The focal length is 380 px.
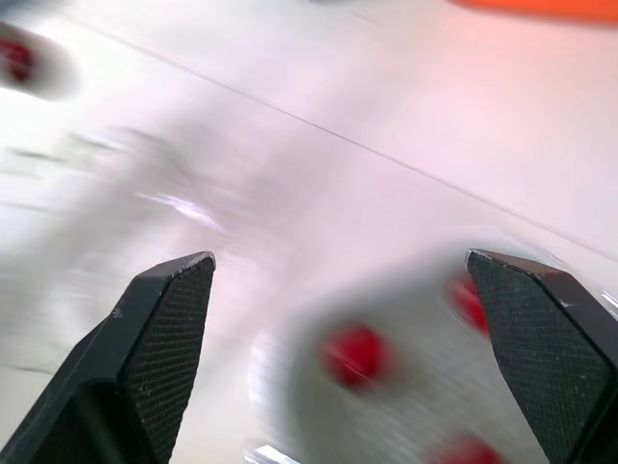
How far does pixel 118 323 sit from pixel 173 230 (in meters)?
0.276

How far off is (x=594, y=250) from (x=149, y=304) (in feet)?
0.851

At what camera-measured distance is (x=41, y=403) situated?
0.184 ft

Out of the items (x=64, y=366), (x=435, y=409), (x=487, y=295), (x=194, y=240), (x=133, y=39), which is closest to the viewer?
(x=64, y=366)

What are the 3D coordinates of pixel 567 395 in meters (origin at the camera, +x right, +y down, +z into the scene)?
(0.045, 0.028, 0.064)

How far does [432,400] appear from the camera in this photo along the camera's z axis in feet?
0.661

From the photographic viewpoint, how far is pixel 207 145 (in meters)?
0.367

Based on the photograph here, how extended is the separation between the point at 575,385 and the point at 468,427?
0.138 meters

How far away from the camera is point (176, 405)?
0.238 ft

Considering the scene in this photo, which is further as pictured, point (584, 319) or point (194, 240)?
point (194, 240)

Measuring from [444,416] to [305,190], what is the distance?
0.624 ft

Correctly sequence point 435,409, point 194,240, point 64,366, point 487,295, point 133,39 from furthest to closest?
1. point 133,39
2. point 194,240
3. point 435,409
4. point 487,295
5. point 64,366

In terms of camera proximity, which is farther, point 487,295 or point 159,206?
point 159,206

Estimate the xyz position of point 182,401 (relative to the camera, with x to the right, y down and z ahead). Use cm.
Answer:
(-2.6, 3.4, 7.5)

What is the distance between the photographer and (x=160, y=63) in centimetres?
46.3

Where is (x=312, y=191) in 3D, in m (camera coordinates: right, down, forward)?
(0.002, -0.034, 0.309)

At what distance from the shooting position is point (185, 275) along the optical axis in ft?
0.267

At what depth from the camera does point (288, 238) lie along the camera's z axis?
0.292 meters

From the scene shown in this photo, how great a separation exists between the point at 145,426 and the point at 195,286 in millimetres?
33

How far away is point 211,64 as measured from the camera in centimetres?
43.7

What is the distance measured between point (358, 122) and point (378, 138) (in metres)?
0.028

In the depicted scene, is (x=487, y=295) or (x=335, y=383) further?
(x=335, y=383)

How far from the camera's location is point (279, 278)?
0.275 metres
